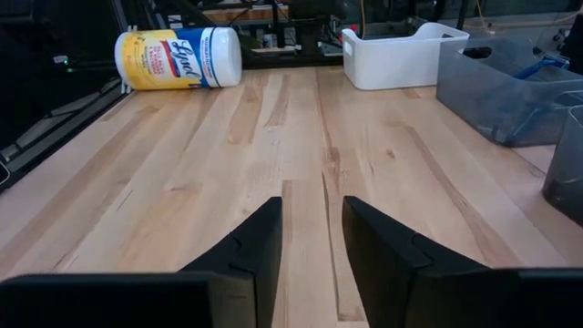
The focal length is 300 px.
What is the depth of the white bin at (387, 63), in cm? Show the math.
Actual size ~ 8.5 cm
Edge pixels: (405, 37), (409, 86)
Size in pixels = sqrt((409 - 405)**2 + (86 - 37)**2) = 49 px
Depth = focal length * actual size / size in pixels = 300 * 8.5 / 49 = 52.0 cm
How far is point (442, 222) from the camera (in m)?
0.260
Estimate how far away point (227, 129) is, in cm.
43.1
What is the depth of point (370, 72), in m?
0.517
